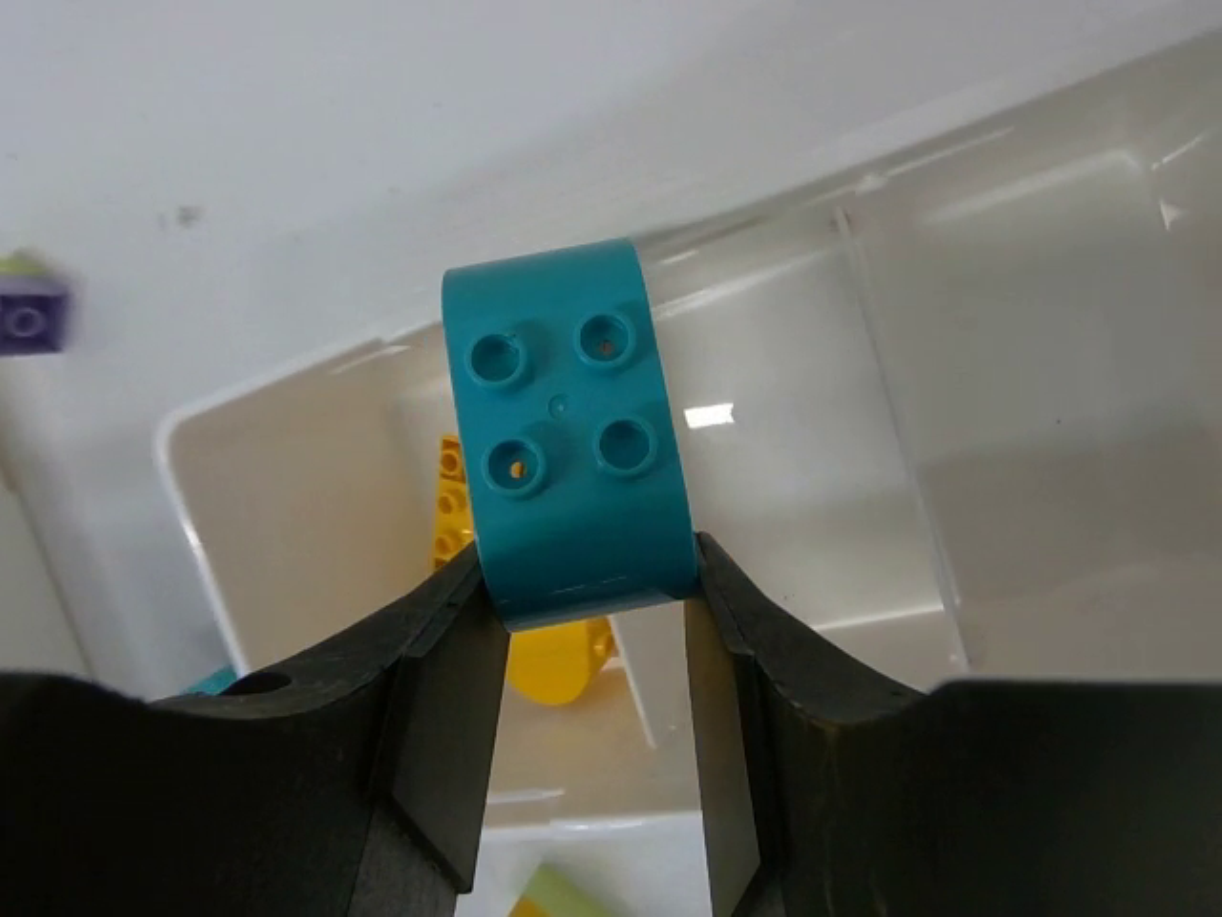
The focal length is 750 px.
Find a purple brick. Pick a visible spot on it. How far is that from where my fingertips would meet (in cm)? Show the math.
Where the fingertips would meet: pixel (598, 549), depth: about 14.9 cm
Purple brick: pixel (31, 300), depth: about 33.7 cm
Forward = object depth - fingertip depth = 33.7 - 14.9 = 18.8 cm
Right of the fingertips: about -26.5 cm
Down from the fingertips: about -8.8 cm
Straight-line distance = sqrt(forward^2 + right^2 + down^2) = sqrt(18.8^2 + (-26.5)^2 + (-8.8)^2) = 33.7 cm
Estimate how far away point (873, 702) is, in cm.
6.9
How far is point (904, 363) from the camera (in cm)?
22.9
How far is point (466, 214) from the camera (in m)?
0.27
